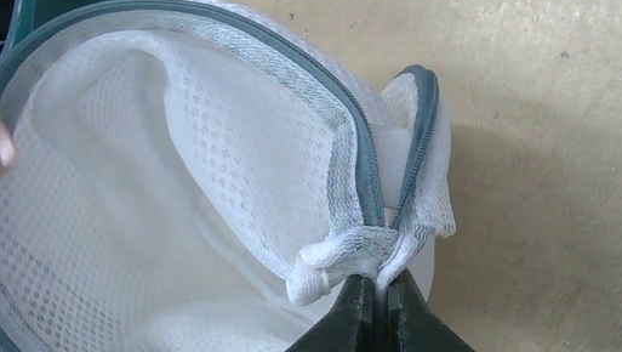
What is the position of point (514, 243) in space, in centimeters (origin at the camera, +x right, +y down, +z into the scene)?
(8.3, 2.7, 20.4)

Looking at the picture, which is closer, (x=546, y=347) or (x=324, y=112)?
(x=324, y=112)

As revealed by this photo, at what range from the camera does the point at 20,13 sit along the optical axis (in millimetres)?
397

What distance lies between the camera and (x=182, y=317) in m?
0.183

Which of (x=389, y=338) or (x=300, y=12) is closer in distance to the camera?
(x=389, y=338)

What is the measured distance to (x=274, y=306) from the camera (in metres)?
0.176

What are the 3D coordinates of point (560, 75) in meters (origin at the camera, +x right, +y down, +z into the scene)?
(0.097, -0.039, 0.197)

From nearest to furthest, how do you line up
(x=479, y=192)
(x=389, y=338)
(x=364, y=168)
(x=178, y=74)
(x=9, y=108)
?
(x=389, y=338), (x=364, y=168), (x=178, y=74), (x=9, y=108), (x=479, y=192)

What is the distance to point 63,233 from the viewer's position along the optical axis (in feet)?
0.598

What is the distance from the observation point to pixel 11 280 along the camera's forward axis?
0.590 ft

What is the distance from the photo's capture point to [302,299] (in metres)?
0.138

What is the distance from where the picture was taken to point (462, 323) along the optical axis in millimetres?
218

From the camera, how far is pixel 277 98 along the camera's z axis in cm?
15.6

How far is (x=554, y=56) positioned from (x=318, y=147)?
0.112 metres

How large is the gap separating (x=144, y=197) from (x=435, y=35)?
0.478 feet

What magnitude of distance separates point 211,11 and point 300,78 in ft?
0.104

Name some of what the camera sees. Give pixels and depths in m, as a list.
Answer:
- laundry bag [166, 203]: 0.184 m
- sandy worktop [615, 228]: 0.175 m

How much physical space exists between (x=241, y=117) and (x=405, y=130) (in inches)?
1.83
